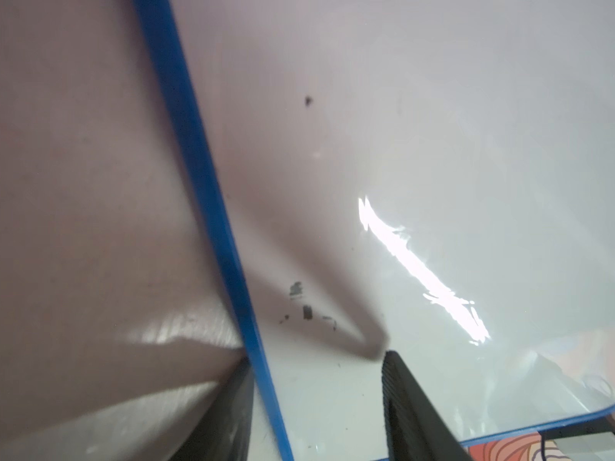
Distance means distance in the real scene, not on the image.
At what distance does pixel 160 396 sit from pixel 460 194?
0.094 meters

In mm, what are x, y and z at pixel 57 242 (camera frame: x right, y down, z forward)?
(-43, 2, 45)

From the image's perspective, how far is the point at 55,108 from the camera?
0.040 metres

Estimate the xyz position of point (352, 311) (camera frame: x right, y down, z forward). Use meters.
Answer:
(0.016, 0.027, 0.093)

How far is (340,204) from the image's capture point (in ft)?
0.214

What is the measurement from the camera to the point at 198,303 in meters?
0.072

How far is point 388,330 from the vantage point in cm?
9.9

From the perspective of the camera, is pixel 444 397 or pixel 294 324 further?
pixel 444 397

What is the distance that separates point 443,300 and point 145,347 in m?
0.090

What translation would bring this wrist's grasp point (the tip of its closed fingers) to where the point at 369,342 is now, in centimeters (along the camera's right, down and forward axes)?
(2.3, -0.8, 0.7)

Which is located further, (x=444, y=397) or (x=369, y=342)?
(x=444, y=397)

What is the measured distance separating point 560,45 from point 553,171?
0.029 meters

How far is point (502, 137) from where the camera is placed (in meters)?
0.061

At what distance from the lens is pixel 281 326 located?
9.2cm

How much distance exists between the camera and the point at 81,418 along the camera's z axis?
0.056m

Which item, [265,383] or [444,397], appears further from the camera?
[444,397]

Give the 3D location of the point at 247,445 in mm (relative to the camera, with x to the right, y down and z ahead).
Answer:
(-21, 71, 92)

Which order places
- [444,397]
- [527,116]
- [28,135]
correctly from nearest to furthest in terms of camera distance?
1. [28,135]
2. [527,116]
3. [444,397]

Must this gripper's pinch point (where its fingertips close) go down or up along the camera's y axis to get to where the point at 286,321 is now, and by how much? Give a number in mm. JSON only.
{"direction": "up", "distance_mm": 19}

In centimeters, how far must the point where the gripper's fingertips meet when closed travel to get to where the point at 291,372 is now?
1.1

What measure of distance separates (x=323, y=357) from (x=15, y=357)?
8.6 cm

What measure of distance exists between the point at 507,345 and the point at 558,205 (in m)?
0.064

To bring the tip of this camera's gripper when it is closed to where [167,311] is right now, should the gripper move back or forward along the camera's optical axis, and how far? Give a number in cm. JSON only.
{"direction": "back", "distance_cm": 3.1}

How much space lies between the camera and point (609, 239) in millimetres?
83

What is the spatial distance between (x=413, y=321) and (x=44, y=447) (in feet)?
0.333

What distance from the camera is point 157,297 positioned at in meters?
0.062

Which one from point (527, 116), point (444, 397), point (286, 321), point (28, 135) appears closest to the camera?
point (28, 135)
